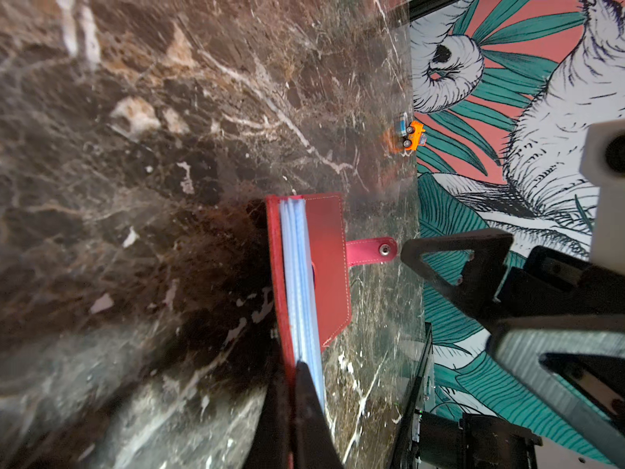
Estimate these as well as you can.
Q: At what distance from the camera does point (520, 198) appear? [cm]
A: Around 60.0 centimetres
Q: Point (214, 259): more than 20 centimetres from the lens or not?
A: No
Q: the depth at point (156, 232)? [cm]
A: Around 9.2 centimetres
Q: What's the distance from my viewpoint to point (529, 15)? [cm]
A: Around 56.3 centimetres
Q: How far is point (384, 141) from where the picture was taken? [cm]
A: Around 37.6 centimetres
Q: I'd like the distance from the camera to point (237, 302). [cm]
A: Around 12.6 centimetres
